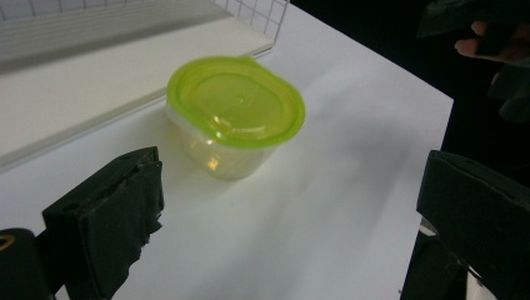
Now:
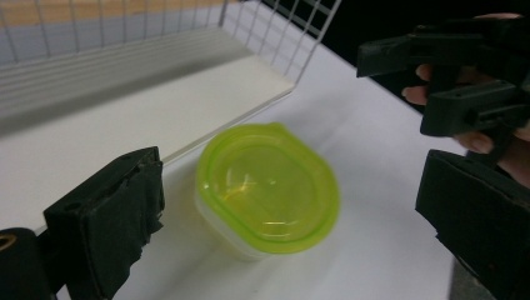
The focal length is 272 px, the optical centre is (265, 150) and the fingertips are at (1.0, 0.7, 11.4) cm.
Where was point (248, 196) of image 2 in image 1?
[220, 111]
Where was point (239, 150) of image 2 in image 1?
[209, 77]
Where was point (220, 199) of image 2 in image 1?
[191, 110]
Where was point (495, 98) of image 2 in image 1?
out of view
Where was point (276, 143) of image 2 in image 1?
[245, 72]
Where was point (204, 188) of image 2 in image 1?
[175, 101]
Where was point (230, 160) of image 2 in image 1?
[201, 85]
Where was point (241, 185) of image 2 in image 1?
[213, 103]
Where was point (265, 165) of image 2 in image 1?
[236, 90]
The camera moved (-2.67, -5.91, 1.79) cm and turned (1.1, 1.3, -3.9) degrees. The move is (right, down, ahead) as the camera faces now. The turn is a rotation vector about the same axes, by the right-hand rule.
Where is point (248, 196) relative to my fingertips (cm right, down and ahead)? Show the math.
Same point in image 1: (220, 111)
Lens distortion: small
Corrected for the turn = (220, 111) rotated by (-1.1, -1.3, 3.9) degrees = (216, 113)
Shift in y = 113 - 196 = -83 px
Pixels from centre = 113 - 150 = -37 px
Depth = (focal length × move down - pixels from centre × move ahead) / shift = (272 × (-5.91) - (-37) × 1.79) / (-83) = (-1607.52 - (-66.23)) / (-83) = -1541.29 / (-83) = 18.6 cm
Right of the camera = (x - centre x) × depth / focal length = (248 - 265) × 18.6 / 272 = -1.2 cm
Down from the camera = (y - centre y) × depth / focal length = (196 - 150) × 18.6 / 272 = 3.1 cm
Offset = (right, down, depth) - fingertips = (-1.2, 3.1, 18.6) - (1.0, 0.7, 11.4) = (-2.2, 2.4, 7.2) cm
Between the fingers? no
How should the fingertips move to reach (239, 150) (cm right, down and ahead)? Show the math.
Same point in image 1: (209, 77)
Lens distortion: small
Corrected for the turn = (209, 77) rotated by (-1.1, -1.3, 3.9) degrees = (208, 78)
Shift in y = 78 - 150 = -72 px
Pixels from centre = 78 - 150 = -72 px
Depth = (focal length × move down - pixels from centre × move ahead) / shift = (272 × (-5.91) - (-72) × 1.79) / (-72) = (-1607.52 - (-128.88)) / (-72) = -1478.64 / (-72) = 20.5 cm
Right of the camera = (x - centre x) × depth / focal length = (239 - 265) × 20.5 / 272 = -2.0 cm
Down from the camera = (y - centre y) × depth / focal length = (150 - 150) × 20.5 / 272 = 0.0 cm
Offset = (right, down, depth) - fingertips = (-2.0, 0.0, 20.5) - (1.0, 0.7, 11.4) = (-3.0, -0.7, 9.1) cm
Between the fingers? no
